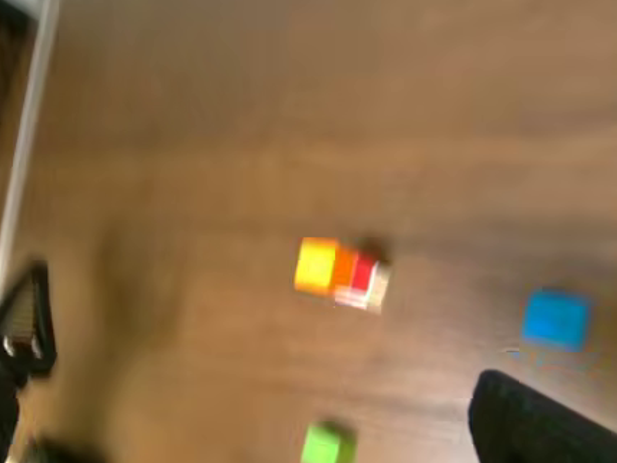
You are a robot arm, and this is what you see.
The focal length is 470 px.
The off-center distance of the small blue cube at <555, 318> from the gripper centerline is 168 millimeters to the right.
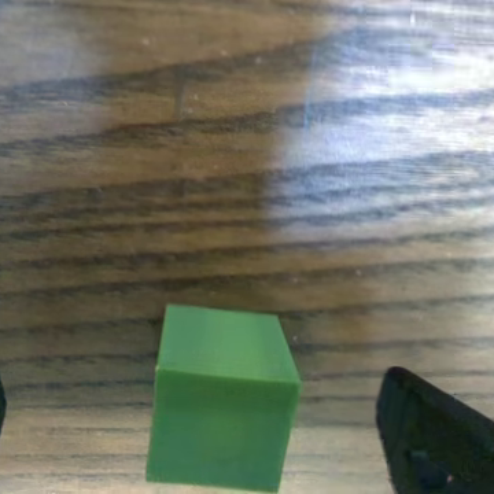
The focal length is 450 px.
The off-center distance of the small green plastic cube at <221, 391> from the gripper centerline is 6 millimeters to the right.
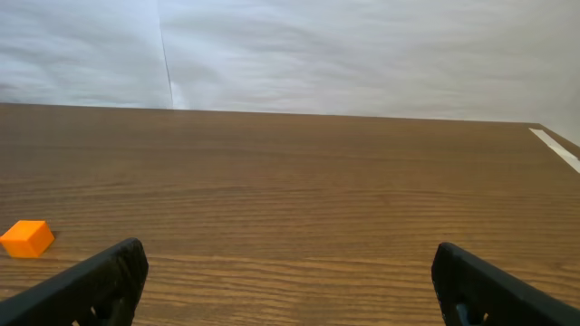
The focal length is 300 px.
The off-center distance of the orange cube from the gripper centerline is 258 millimeters to the left.
